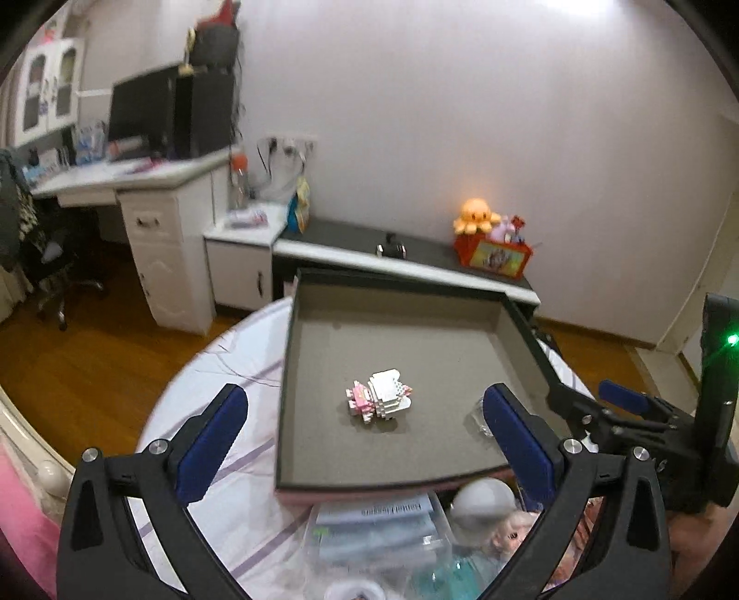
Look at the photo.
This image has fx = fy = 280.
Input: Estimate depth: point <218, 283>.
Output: 113.5 centimeters
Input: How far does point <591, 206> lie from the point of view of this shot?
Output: 114.4 centimeters
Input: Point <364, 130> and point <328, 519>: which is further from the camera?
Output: Point <364, 130>
